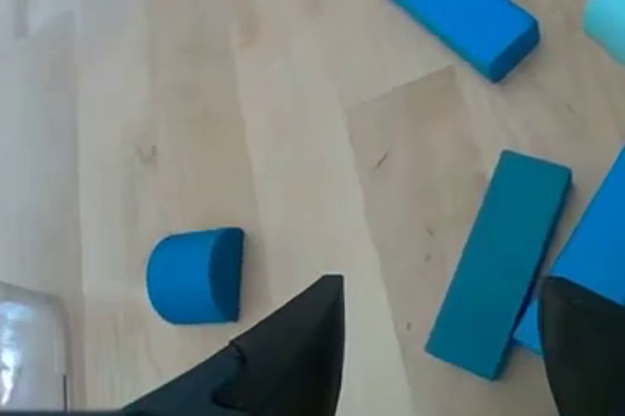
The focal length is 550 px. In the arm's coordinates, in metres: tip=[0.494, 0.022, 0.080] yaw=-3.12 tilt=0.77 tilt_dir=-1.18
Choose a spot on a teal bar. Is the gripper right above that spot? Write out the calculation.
Teal bar: pixel (499, 261)
Going straight down, the gripper lands at: (503, 345)
Error right in the picture: about 0.002 m
Error up in the picture: about 0.027 m
Picture right, in the arm's axes = (cos(yaw), sin(yaw)) = (cos(-3.12), sin(-3.12)) = (-1.000, -0.022)
Picture up, in the arm's axes = (-sin(yaw), cos(yaw)) = (0.022, -1.000)
Move = error right * picture right + error up * picture up = 0.002 * (-1.000, -0.022) + 0.027 * (0.022, -1.000) = (-0.001, -0.027) m
Goal = tip + move = (0.494, 0.022) + (-0.001, -0.027) = (0.493, -0.005) m
Distance to move = sqrt((-0.001)^2 + (-0.027)^2) = 0.027 m
Lined up (within 0.02 m)? 0.027 >= 0.02, so no
